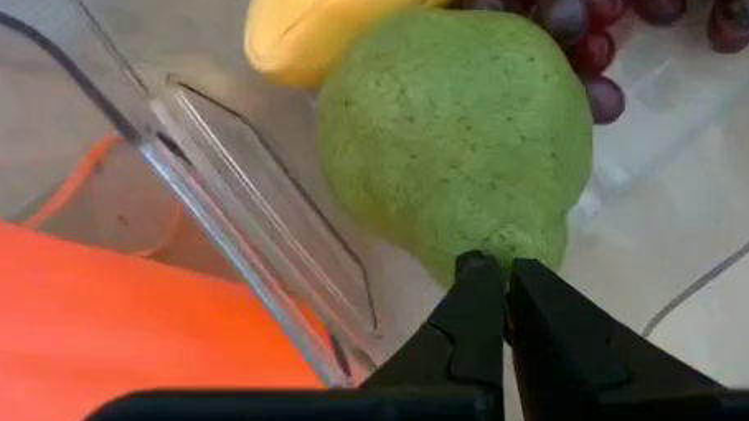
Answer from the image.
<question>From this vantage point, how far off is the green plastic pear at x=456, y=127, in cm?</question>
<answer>11.5 centimetres</answer>
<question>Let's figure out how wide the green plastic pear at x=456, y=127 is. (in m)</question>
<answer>0.066 metres</answer>
